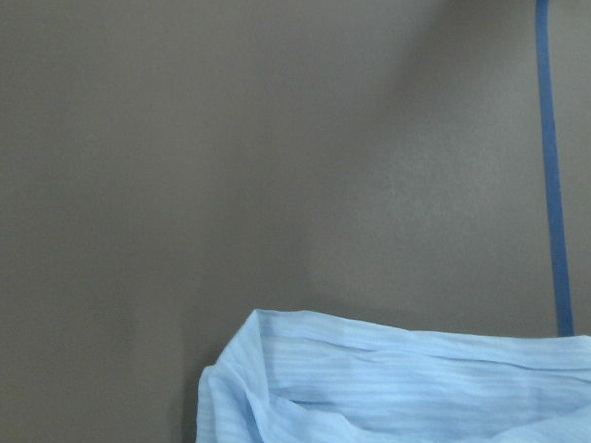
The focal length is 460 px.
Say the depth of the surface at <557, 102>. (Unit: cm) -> About 30.2 cm.
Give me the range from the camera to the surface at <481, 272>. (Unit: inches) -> About 10.3 in.
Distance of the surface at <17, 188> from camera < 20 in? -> Yes.
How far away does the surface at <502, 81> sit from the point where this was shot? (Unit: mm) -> About 300 mm.
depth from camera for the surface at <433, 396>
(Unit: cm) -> About 23.3 cm.
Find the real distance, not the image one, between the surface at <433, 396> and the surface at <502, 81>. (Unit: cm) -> About 20.4 cm.
